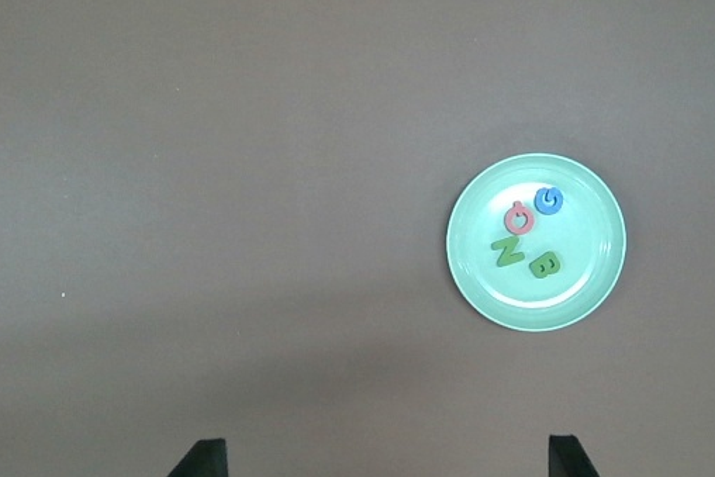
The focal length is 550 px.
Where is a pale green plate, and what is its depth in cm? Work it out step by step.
Pixel: (541, 277)
Edge pixels: (473, 305), (599, 179)
Size in pixels = √((599 − 473)² + (305 − 179)²) = 178 px
True size ≈ 19.8 cm
Depth = focal length × true size / size in pixels = 550 × 19.8 / 178 = 61.2 cm
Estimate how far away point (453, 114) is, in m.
0.61
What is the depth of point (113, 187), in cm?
63.1
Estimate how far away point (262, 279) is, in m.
0.64
